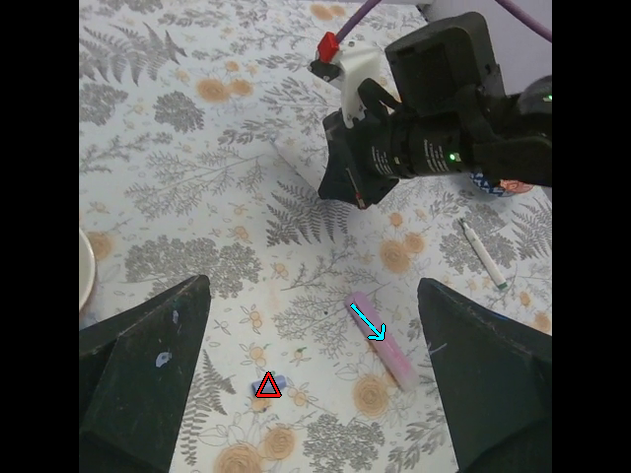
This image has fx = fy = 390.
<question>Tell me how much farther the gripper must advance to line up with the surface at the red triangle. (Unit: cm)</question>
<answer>4.4cm</answer>
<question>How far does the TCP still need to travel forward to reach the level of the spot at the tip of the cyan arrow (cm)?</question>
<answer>10.3cm</answer>
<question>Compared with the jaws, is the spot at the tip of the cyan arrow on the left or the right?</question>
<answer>Right</answer>
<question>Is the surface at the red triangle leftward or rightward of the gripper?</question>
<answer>Left</answer>
